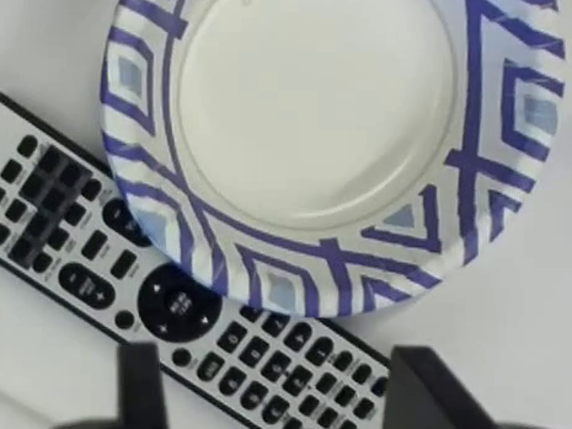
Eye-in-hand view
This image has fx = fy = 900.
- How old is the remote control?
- The photo can't show how old the remote control is.
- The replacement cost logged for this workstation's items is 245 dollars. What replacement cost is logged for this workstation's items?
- The logged replacement cost is 245 dollars.
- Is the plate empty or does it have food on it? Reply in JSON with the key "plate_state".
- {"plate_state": "empty"}
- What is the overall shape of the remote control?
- A long, narrow rectangle
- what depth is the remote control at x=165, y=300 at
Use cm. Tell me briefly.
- 31.6 centimeters, roughly.
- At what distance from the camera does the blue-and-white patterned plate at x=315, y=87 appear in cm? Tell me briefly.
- The depth is 33.4 centimeters.
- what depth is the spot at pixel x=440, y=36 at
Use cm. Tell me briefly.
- The depth is 33.9 centimeters.
